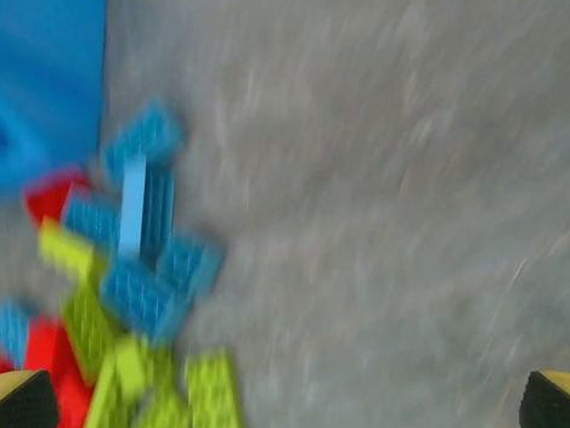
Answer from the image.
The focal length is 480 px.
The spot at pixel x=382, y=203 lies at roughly 27.7 cm from the camera.
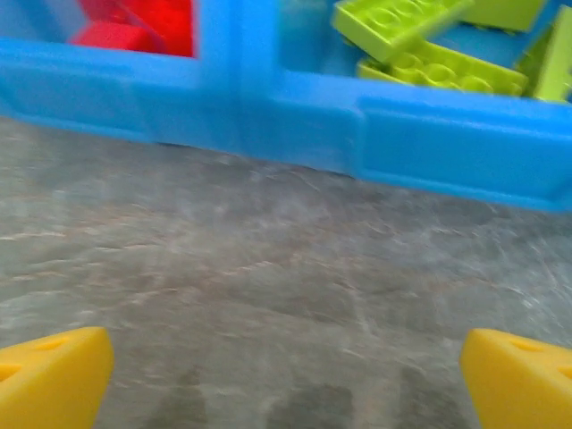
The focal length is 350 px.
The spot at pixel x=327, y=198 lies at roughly 15.5 cm from the camera.
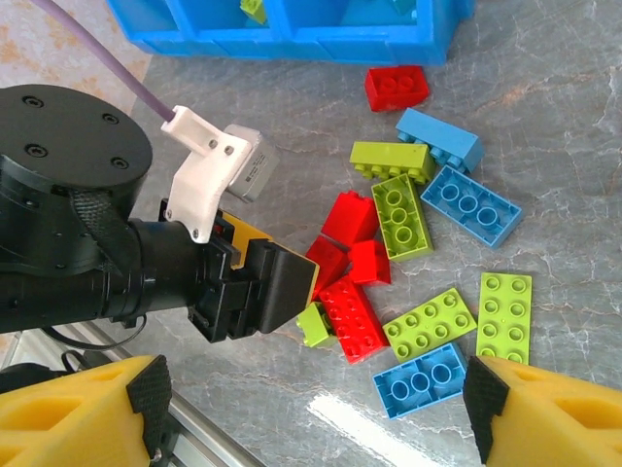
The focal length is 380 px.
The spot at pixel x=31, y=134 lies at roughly 13.4 cm from the camera.
